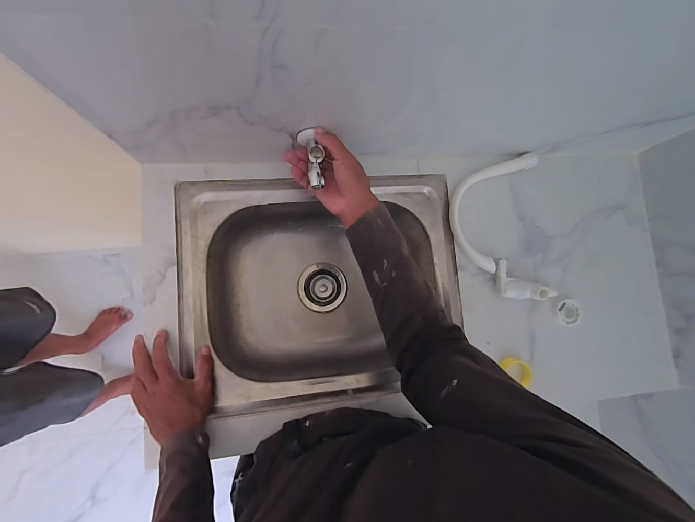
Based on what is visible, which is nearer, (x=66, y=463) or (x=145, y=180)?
(x=145, y=180)

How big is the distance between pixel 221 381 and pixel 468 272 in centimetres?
49.7

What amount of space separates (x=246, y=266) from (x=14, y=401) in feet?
2.138

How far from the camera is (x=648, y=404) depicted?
70.3cm

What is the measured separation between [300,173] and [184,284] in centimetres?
28.0

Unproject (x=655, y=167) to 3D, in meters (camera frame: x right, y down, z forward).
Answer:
(0.893, -0.270, 0.858)

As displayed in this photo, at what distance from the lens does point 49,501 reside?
4.375 feet

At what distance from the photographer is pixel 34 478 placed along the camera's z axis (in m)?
1.309

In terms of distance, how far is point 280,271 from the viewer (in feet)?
2.199

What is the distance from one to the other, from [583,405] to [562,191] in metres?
0.655

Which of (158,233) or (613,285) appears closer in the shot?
(158,233)

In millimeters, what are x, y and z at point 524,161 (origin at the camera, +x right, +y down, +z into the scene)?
(360, -202, 603)

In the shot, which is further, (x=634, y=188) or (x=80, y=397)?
(x=80, y=397)

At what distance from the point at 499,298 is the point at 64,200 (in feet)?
5.781

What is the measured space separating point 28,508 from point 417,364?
1.976 metres

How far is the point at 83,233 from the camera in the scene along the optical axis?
134.2 cm

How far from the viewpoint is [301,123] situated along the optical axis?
455mm

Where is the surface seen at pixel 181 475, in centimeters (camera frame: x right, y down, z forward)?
(-22.2, 28.7, 39.6)

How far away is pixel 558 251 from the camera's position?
0.608 m

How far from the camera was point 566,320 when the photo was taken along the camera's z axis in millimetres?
585

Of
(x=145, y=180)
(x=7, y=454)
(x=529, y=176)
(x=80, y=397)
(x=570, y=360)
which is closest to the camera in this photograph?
(x=145, y=180)

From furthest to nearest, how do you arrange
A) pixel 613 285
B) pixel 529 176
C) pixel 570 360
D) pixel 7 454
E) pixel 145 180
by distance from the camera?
pixel 7 454 → pixel 570 360 → pixel 613 285 → pixel 529 176 → pixel 145 180

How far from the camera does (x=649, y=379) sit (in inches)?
27.43
